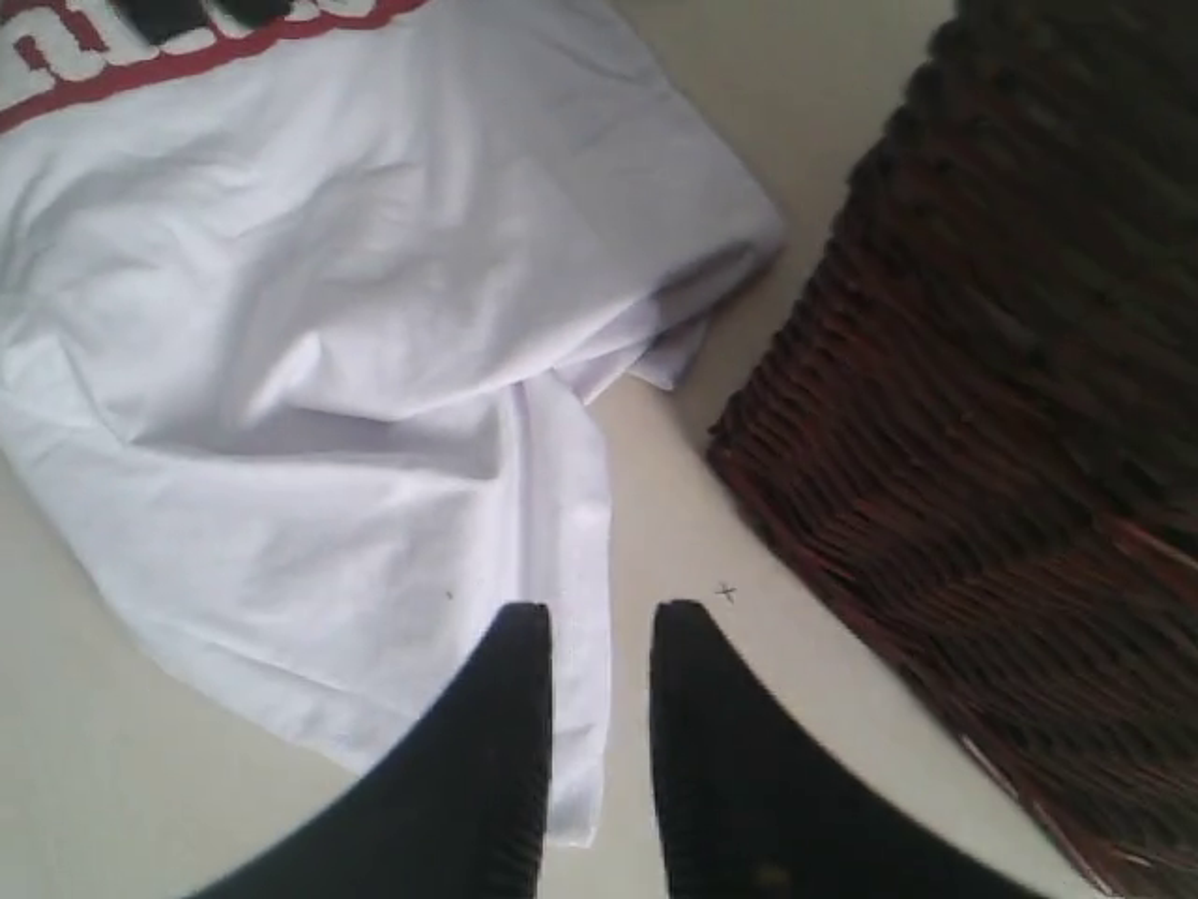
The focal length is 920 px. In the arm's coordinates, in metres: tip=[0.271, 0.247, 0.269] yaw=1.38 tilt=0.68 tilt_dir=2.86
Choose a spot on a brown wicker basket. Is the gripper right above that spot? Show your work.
Brown wicker basket: pixel (959, 439)
Spot straight below the gripper: (530, 701)
Error right in the image ≈ 0.116 m
Error up in the image ≈ 0.072 m
Image right, in the arm's axes = (cos(yaw), sin(yaw)) = (cos(1.38), sin(1.38)) = (0.190, 0.982)
Image up, in the arm's axes = (-sin(yaw), cos(yaw)) = (-0.982, 0.190)
Move = error right × image right + error up × image up = 0.116 × (0.190, 0.982) + 0.072 × (-0.982, 0.190) = (-0.049, 0.128) m
Goal = tip + move = (0.271, 0.247) + (-0.049, 0.128) = (0.222, 0.375) m
Length of the move = √((-0.049)² + 0.128²) = 0.137 m
Lined up (within 0.02 m)? 0.137 ≥ 0.02, so no
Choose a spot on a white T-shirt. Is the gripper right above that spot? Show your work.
White T-shirt: pixel (330, 276)
Spot straight below the gripper: (530, 701)
Error right in the image ≈ -0.101 m
Error up in the image ≈ 0.188 m
Image right, in the arm's axes = (cos(yaw), sin(yaw)) = (cos(1.38), sin(1.38)) = (0.190, 0.982)
Image up, in the arm's axes = (-sin(yaw), cos(yaw)) = (-0.982, 0.190)
Move = error right × image right + error up × image up = -0.101 × (0.190, 0.982) + 0.188 × (-0.982, 0.190) = (-0.204, -0.063) m
Goal = tip + move = (0.271, 0.247) + (-0.204, -0.063) = (0.067, 0.184) m
Length of the move = √((-0.204)² + (-0.063)²) = 0.214 m
Lined up (within 0.02 m)? 0.214 ≥ 0.02, so no
